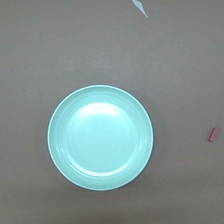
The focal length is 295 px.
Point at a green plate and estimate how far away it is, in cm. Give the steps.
Position in the image: (99, 137)
Endpoints: (91, 85), (109, 189)
Apparent span = sqrt((109 - 91)**2 + (189 - 85)**2) = 106 px
Actual span ~ 19.7 cm
Distance = focal length * actual span / apparent span = 295 * 19.7 / 106 = 54.8 cm
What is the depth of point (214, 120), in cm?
57.5
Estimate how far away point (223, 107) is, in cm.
57.4
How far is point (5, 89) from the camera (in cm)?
56.7
